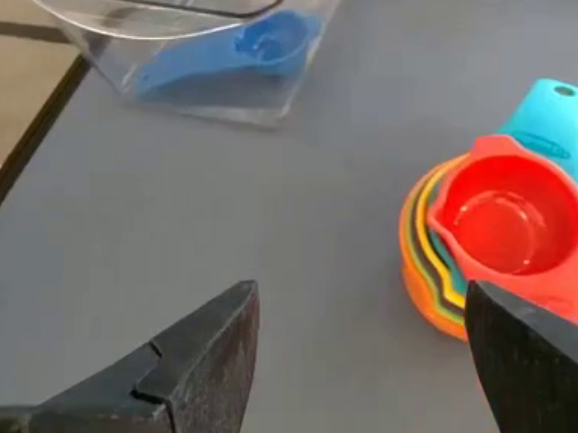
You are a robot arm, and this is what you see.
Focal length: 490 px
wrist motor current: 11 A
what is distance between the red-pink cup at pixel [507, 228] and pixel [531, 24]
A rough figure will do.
Around 21 cm
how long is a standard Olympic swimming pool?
A standard Olympic swimming pool is 50 metres long.
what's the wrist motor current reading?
The wrist motor current is 11 A.
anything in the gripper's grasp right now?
No, nothing held
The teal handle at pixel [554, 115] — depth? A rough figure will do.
Around 22 cm
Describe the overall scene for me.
A wrist-camera view looks down at a plain grey surface. A stack of brightly coloured cups sits on the right, and a clear container with a blue scoop in it is at the top left. Two dark gripper fingers reach in from the bottom edge.
